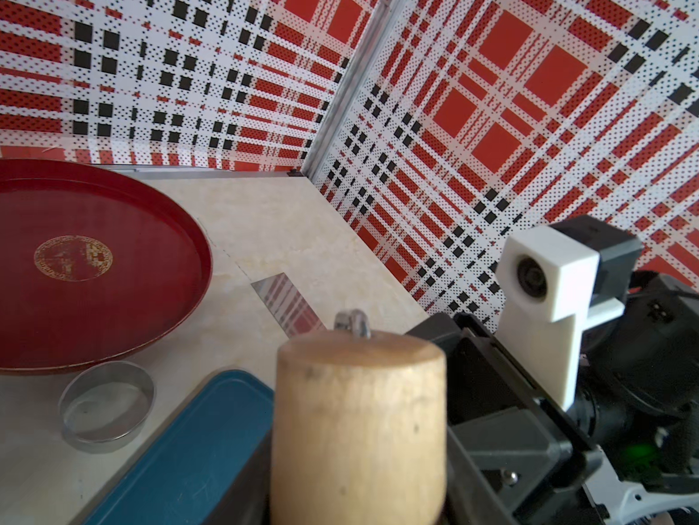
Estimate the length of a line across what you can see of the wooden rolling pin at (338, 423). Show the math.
Actual size ≈ 3.9 cm
Endpoints: (273, 423), (445, 423)
Apparent size = 445 − 273 = 172 px
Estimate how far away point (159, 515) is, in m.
0.26
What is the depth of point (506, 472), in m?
0.12
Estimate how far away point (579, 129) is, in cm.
54.8
